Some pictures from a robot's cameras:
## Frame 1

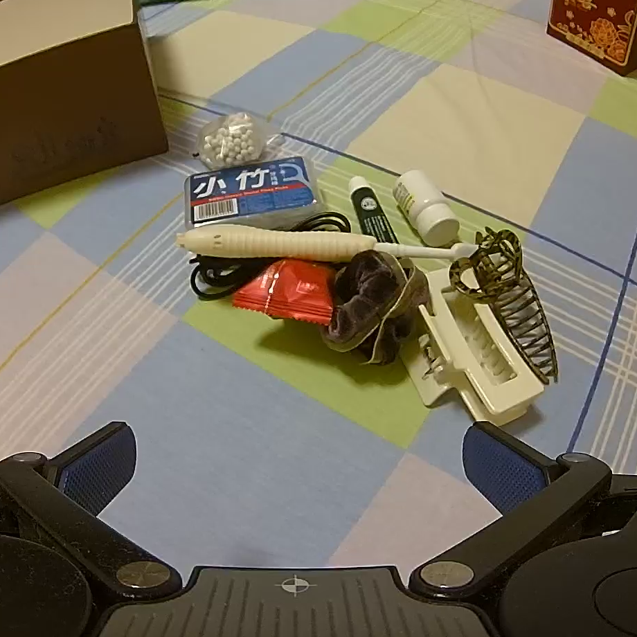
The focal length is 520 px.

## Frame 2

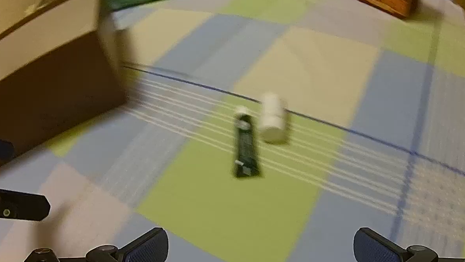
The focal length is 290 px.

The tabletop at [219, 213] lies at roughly 10.2 in from the camera.
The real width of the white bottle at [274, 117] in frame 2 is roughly 1.2 in.
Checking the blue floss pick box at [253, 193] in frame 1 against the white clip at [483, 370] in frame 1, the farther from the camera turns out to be the blue floss pick box.
